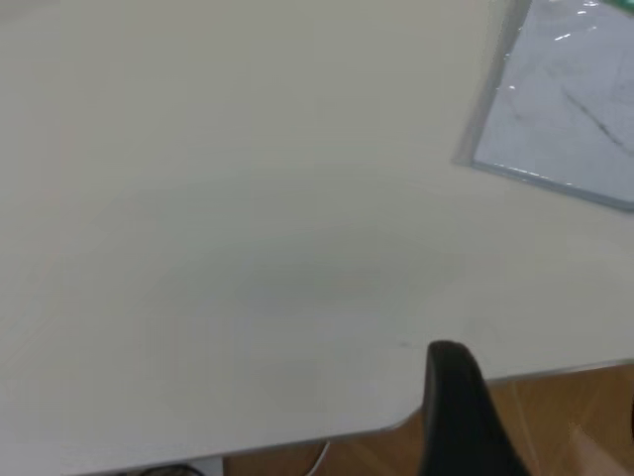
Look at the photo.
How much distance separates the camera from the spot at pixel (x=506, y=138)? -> 0.526 m
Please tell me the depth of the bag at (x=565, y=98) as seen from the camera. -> 0.540 m
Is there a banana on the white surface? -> No, there is no banana on the white surface.
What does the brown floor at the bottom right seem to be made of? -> Wood or wood-look flooring
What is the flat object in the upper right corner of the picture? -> A clear plastic bag or pouch
